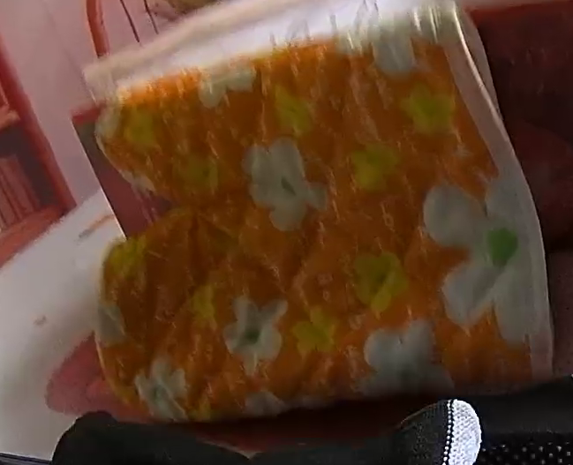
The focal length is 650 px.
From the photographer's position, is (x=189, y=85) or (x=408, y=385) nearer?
(x=408, y=385)

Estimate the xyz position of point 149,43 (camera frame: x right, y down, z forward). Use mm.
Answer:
(-68, -91, 306)

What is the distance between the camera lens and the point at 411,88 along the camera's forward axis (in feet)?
0.672

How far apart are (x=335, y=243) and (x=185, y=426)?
110 millimetres

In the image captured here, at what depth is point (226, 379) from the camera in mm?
268

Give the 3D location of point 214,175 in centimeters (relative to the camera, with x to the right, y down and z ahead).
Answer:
(-3.0, -2.4, 27.3)

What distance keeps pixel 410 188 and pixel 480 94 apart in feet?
0.148

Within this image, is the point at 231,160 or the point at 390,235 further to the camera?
the point at 231,160

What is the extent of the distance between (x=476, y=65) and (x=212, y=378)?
0.164m

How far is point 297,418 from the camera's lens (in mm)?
262

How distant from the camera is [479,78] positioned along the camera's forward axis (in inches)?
7.57

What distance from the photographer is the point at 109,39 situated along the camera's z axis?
3.025 feet

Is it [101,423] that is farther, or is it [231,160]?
[231,160]

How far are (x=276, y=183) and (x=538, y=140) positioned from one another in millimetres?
101

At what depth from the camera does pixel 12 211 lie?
3.400ft

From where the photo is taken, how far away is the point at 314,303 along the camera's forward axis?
256 millimetres

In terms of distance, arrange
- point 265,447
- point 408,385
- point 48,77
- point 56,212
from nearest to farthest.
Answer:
point 408,385
point 265,447
point 48,77
point 56,212

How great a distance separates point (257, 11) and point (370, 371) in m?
0.148

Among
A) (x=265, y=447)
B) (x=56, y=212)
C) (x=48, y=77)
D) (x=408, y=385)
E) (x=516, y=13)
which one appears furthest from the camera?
(x=56, y=212)

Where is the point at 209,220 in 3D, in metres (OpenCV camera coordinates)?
(-0.034, -0.006, 0.290)

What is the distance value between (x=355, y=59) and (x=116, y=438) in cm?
15.6

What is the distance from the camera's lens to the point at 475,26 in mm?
200

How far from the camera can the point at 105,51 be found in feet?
3.045
